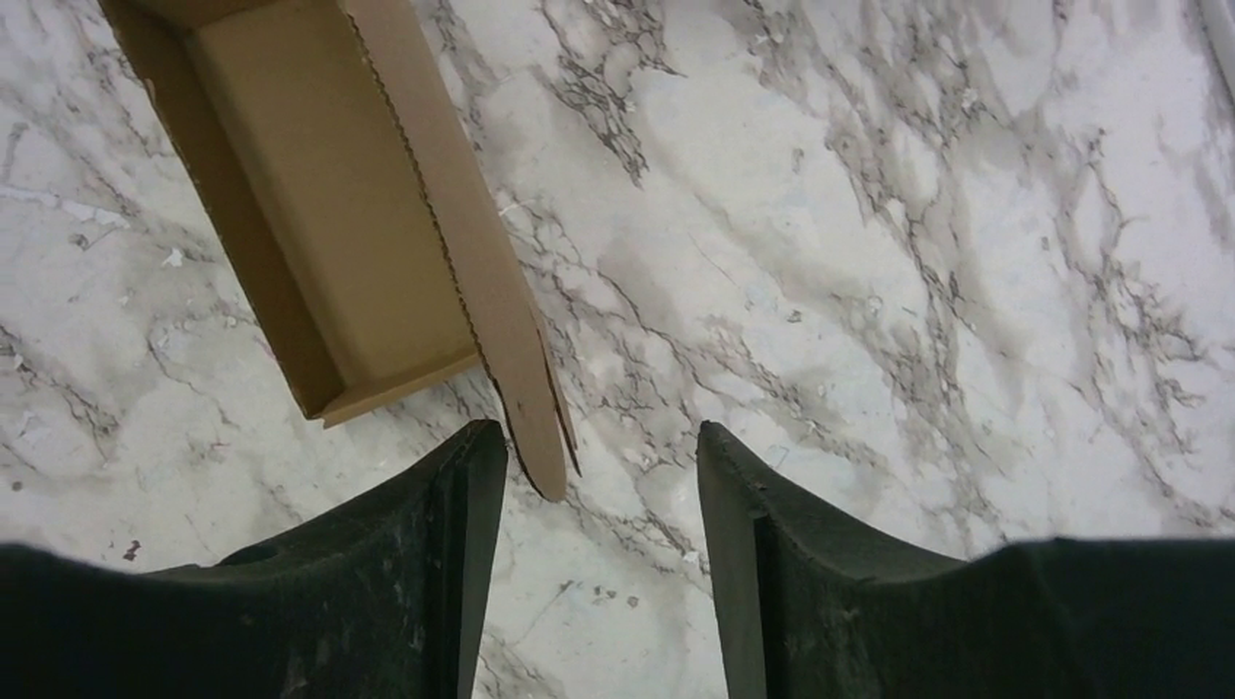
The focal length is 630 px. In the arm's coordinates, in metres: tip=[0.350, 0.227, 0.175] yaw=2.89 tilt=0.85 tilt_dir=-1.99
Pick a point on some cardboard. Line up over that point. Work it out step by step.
Cardboard: at (297, 91)
Where the gripper would land: (552, 381)
Error right in the image ≈ -0.110 m
Error up in the image ≈ 0.131 m
Image right, in the arm's axes = (cos(yaw), sin(yaw)) = (cos(2.89), sin(2.89)) = (-0.969, 0.249)
Image up, in the arm's axes = (-sin(yaw), cos(yaw)) = (-0.249, -0.969)
Move = error right * image right + error up * image up = -0.110 * (-0.969, 0.249) + 0.131 * (-0.249, -0.969) = (0.074, -0.154) m
Goal = tip + move = (0.350, 0.227) + (0.074, -0.154) = (0.424, 0.073) m
Length of the move = sqrt(0.074^2 + (-0.154)^2) = 0.171 m
Lined up before the move (within 0.02 m)? 0.171 >= 0.02, so no
